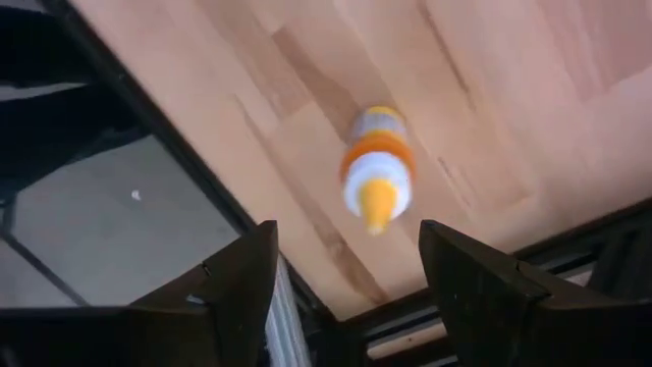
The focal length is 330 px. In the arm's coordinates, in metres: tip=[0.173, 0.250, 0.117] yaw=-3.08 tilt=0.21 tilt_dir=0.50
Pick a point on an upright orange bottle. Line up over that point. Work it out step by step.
Upright orange bottle: pixel (375, 173)
Where the gripper would land: (362, 209)
Gap right in the picture ≈ 0.004 m
Gap up in the picture ≈ 0.009 m
Picture right, in the arm's axes = (cos(yaw), sin(yaw)) = (cos(-3.08), sin(-3.08)) = (-0.998, -0.062)
Picture up, in the arm's axes = (-sin(yaw), cos(yaw)) = (0.062, -0.998)
Move = gap right × picture right + gap up × picture up = 0.004 × (-0.998, -0.062) + 0.009 × (0.062, -0.998) = (-0.003, -0.009) m
New position = tip + move = (0.173, 0.250) + (-0.003, -0.009) = (0.170, 0.241) m
Distance to move = √((-0.003)² + (-0.009)²) = 0.009 m
Lined up before the move (within 0.02 m)? 0.009 < 0.02, so yes
